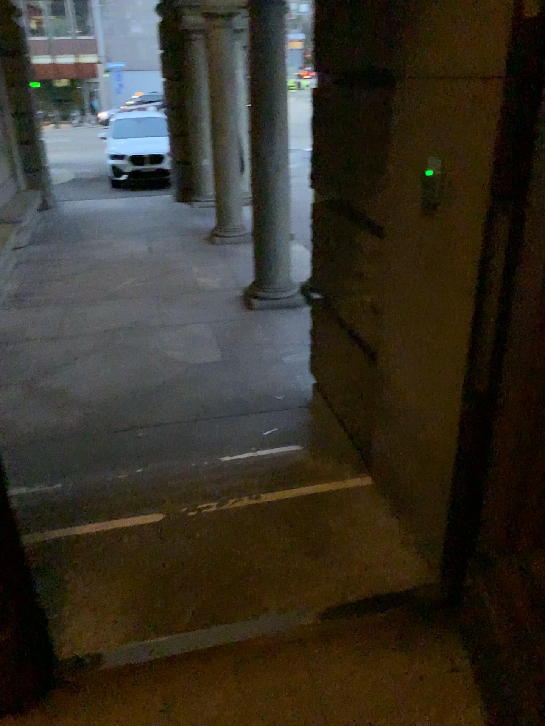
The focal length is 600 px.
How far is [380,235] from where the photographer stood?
2104mm

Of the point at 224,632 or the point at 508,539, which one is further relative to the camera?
the point at 224,632

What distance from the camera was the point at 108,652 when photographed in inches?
66.5

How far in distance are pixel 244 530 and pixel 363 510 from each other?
0.45m

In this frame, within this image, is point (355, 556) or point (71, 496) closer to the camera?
point (355, 556)

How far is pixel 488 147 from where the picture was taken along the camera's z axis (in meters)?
1.38

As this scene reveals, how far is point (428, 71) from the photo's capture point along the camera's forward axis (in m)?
1.61

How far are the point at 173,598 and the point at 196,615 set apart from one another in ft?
0.34

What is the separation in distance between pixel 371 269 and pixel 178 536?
120 centimetres

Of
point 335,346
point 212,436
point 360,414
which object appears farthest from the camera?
point 212,436

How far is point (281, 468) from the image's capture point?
9.97 ft

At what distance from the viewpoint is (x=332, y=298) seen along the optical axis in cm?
276

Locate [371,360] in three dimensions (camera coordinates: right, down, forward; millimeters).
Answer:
(395, 20, 2361)

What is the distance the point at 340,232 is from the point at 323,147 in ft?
1.25

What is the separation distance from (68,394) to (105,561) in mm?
3058

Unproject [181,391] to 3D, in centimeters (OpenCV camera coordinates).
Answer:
(-73, 30, 489)

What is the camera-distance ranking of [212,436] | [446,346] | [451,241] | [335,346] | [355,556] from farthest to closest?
[212,436], [335,346], [355,556], [446,346], [451,241]

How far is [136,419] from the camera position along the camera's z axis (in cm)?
445

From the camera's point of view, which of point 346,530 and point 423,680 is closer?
point 423,680

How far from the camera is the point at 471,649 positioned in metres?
1.61

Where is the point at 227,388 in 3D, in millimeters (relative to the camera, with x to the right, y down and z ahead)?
(-362, 274, 4926)

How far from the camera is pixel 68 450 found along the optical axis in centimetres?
404

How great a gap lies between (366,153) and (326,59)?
61 centimetres
